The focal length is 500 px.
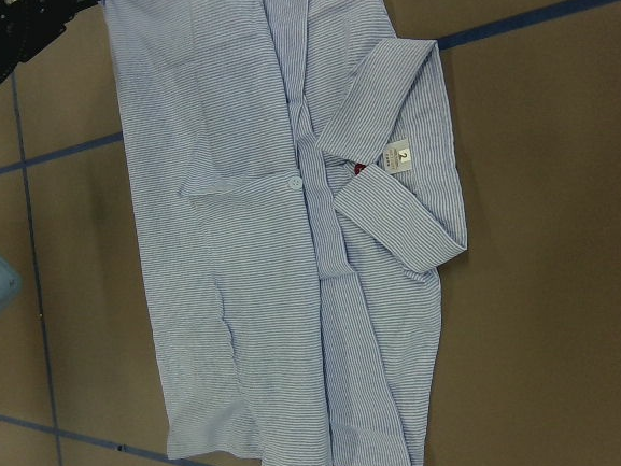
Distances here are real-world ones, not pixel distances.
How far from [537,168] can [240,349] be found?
320 millimetres

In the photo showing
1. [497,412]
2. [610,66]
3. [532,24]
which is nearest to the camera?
[610,66]

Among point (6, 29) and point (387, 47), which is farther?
point (6, 29)

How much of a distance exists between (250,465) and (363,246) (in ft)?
0.898

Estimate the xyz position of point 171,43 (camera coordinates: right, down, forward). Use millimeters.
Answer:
(-144, -197, 522)

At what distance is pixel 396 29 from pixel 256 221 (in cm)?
21.0

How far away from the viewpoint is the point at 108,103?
1.926ft

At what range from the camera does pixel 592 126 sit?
332 millimetres

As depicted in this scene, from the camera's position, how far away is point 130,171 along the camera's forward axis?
0.567 meters

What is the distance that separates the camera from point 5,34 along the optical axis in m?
0.430

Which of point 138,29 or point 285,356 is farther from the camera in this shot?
point 138,29

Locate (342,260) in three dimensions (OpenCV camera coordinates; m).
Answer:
(0.028, 0.025, 0.435)

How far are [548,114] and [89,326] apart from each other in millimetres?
573

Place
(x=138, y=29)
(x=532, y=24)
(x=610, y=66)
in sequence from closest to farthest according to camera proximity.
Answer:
1. (x=610, y=66)
2. (x=532, y=24)
3. (x=138, y=29)

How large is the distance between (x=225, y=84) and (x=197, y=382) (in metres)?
0.309

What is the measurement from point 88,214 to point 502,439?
52.0 centimetres

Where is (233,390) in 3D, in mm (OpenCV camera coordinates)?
(-79, 160, 506)

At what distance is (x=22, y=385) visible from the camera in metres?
0.739

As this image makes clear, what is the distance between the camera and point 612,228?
331mm

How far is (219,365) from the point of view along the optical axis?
513 mm

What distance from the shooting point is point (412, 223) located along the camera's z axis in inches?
15.52

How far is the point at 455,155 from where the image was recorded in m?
0.381

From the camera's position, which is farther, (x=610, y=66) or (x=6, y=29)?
(x=6, y=29)
